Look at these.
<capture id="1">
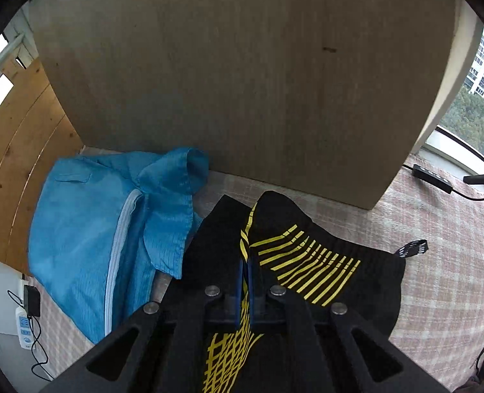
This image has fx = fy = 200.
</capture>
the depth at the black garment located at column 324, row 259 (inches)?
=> 6.7 inches.
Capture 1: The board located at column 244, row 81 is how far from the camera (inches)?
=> 4.5 inches.
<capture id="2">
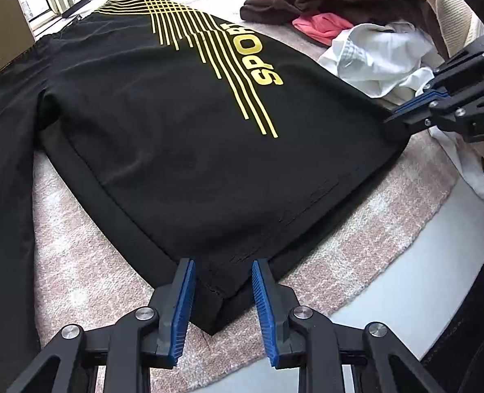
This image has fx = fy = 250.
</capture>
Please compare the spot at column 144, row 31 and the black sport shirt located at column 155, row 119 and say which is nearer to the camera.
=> The black sport shirt located at column 155, row 119.
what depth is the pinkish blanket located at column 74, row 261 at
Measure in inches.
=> 6.4 inches.
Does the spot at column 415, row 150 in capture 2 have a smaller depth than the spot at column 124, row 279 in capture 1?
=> No.
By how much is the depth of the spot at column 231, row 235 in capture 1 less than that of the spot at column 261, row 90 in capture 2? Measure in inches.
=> 1.4 inches.
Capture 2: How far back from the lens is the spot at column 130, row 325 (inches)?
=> 2.6 inches.
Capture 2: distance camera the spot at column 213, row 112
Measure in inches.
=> 8.3 inches.
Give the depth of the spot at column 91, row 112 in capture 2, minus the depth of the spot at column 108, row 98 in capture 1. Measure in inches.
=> 1.4 inches.
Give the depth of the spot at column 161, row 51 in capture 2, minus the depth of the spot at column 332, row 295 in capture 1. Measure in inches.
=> 3.9 inches.
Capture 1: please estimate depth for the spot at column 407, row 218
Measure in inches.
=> 6.9 inches.
